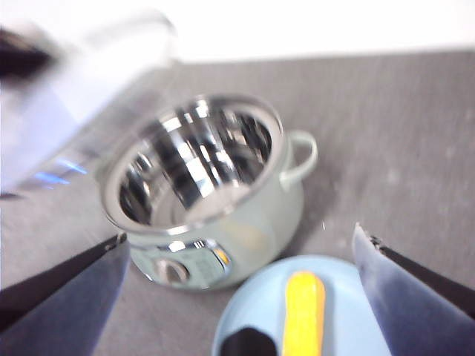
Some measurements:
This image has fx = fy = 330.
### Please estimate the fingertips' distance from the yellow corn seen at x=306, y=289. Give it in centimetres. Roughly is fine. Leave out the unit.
24

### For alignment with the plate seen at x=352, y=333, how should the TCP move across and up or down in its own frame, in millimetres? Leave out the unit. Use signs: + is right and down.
(110, 197)

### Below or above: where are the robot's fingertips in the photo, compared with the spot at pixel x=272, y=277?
above

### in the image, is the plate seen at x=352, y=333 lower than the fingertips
yes

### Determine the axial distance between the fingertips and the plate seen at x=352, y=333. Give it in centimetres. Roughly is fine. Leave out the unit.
14

